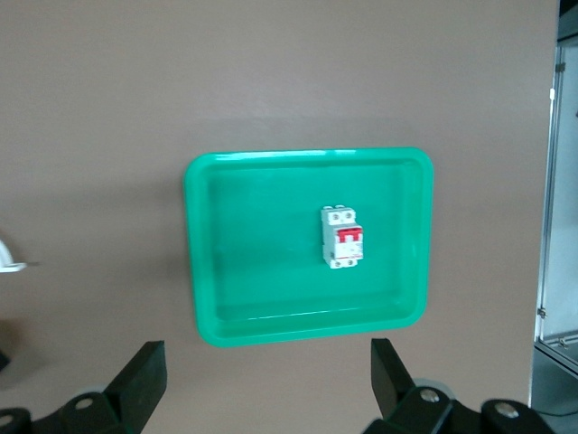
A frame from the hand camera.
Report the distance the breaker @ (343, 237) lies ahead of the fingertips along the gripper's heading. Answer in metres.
about 0.269 metres
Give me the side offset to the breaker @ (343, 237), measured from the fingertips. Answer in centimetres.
right 7.8 centimetres
